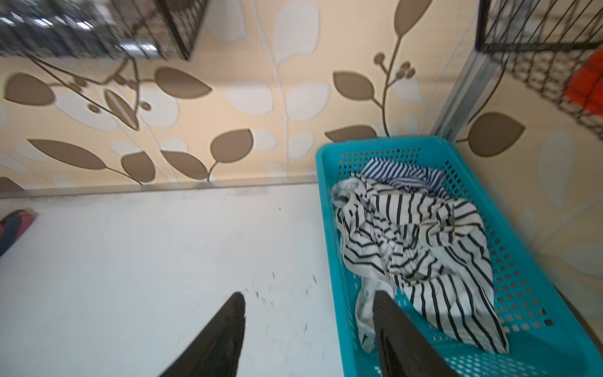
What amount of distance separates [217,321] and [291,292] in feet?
1.006

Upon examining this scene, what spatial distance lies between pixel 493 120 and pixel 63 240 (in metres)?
0.813

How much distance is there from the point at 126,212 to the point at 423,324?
603 millimetres

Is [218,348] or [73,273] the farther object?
[73,273]

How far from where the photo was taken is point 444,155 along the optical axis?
400mm

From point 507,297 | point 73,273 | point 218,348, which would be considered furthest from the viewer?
point 73,273

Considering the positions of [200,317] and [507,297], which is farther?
[200,317]

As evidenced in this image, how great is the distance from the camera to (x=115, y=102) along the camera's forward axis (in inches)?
14.02

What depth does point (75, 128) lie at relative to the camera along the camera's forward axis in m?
0.381

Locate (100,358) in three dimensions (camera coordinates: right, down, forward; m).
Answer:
(-0.298, 0.236, 0.309)

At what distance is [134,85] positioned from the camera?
33.9cm

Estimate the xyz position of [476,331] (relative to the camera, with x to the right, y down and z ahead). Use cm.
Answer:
(24.1, 19.1, 29.5)

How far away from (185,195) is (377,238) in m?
0.422

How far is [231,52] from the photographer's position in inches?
12.89

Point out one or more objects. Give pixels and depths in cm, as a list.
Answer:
- blue basket [384, 154]: 42.9 cm

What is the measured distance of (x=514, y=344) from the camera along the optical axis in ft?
0.882

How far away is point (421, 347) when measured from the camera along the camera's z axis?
0.065m

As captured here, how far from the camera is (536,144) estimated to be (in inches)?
10.86
